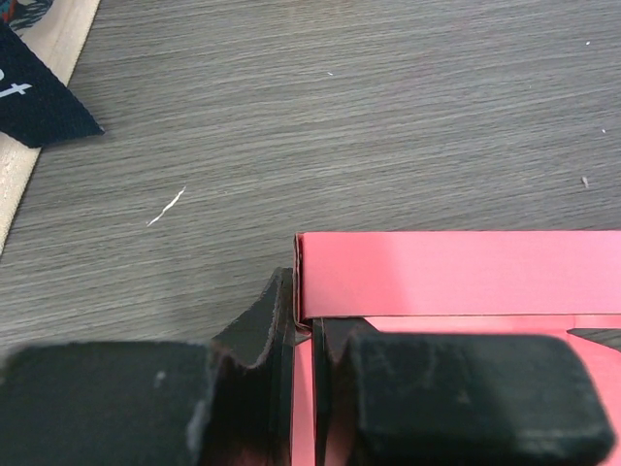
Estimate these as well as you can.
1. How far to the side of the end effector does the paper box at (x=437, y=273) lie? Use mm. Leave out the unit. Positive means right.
35
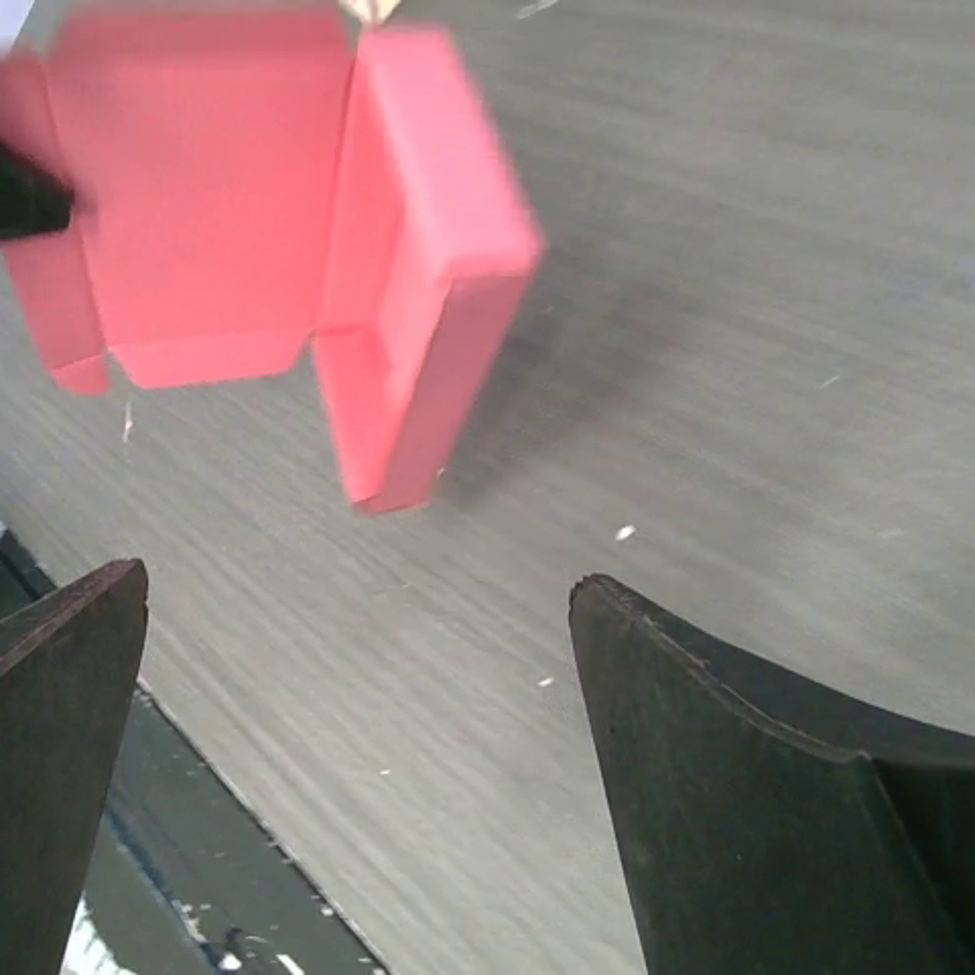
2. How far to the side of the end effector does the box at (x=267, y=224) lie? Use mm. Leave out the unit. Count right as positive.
-30
